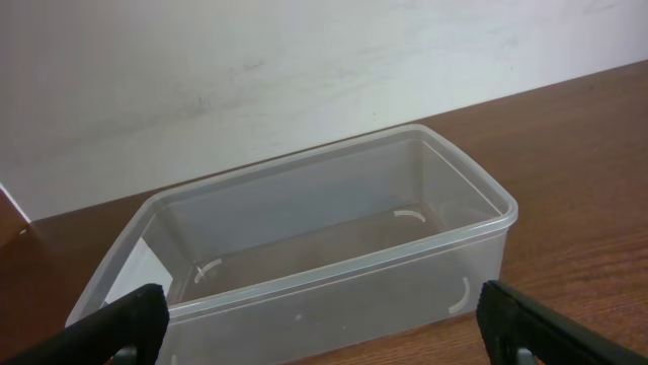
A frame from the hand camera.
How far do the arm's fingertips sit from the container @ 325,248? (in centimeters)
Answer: 28.2
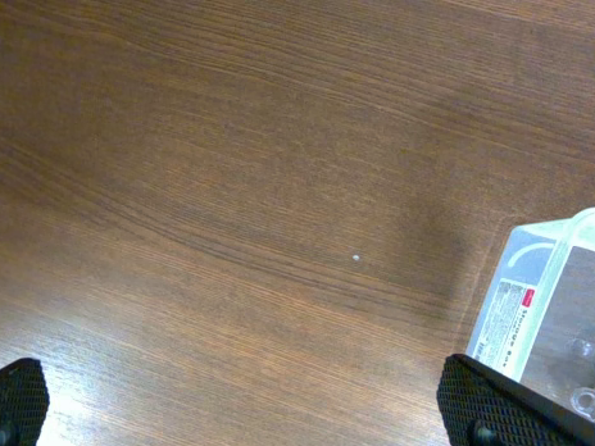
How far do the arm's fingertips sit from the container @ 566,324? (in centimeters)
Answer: 36.1
